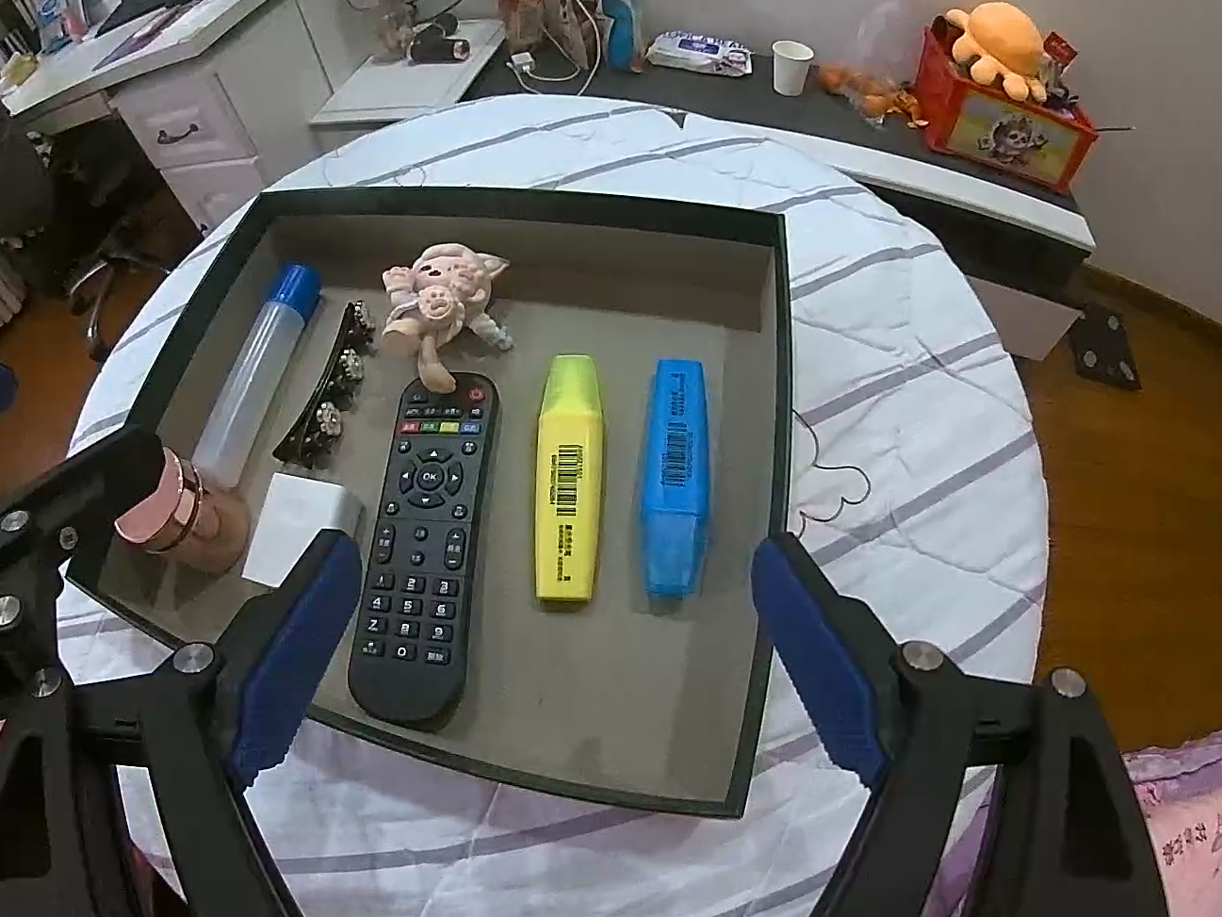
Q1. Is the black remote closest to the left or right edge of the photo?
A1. left

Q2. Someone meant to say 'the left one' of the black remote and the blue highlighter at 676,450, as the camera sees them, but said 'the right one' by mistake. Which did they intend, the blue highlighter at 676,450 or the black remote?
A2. the black remote

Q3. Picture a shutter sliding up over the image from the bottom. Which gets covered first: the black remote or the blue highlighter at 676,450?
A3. the black remote

